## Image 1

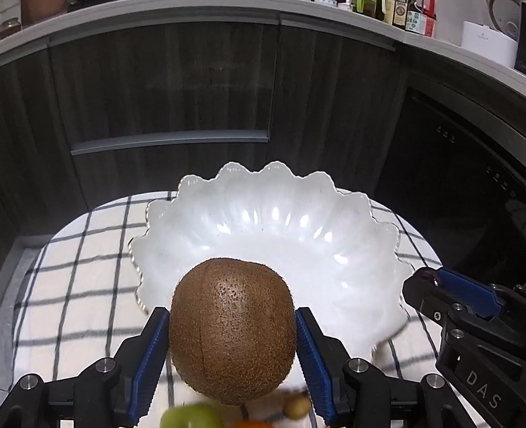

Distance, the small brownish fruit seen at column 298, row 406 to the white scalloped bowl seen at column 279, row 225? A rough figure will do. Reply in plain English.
The vector from the small brownish fruit seen at column 298, row 406 to the white scalloped bowl seen at column 279, row 225 has a length of 0.23 m.
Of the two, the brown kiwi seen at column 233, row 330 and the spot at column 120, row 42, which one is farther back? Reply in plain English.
Of the brown kiwi seen at column 233, row 330 and the spot at column 120, row 42, the camera is farther from the spot at column 120, row 42.
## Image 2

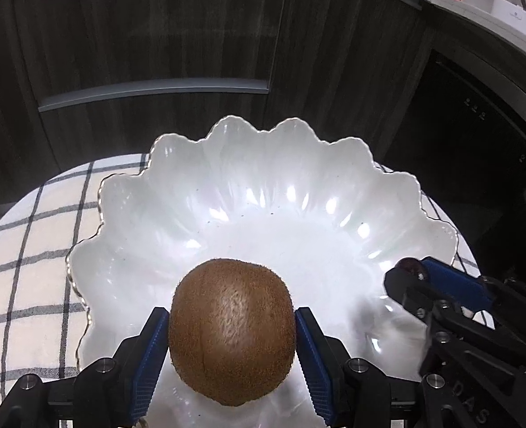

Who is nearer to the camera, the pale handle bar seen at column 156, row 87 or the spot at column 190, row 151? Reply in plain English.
Of the two, the pale handle bar seen at column 156, row 87 and the spot at column 190, row 151, the one nearest the camera is the spot at column 190, row 151.
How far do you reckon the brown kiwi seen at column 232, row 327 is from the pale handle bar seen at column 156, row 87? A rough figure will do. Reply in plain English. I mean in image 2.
The vector from the brown kiwi seen at column 232, row 327 to the pale handle bar seen at column 156, row 87 has a length of 0.63 m.
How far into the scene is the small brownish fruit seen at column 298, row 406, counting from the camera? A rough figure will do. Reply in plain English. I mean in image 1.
The z-distance from the camera to the small brownish fruit seen at column 298, row 406 is 0.19 m.
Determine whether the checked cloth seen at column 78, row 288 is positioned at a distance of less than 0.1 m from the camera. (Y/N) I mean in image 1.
N
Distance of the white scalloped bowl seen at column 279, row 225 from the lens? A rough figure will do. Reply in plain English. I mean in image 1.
The white scalloped bowl seen at column 279, row 225 is at a depth of 0.37 m.
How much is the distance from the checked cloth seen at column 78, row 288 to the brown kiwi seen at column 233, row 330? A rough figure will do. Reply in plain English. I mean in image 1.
Measured in 3D, the distance from the checked cloth seen at column 78, row 288 to the brown kiwi seen at column 233, row 330 is 0.27 m.
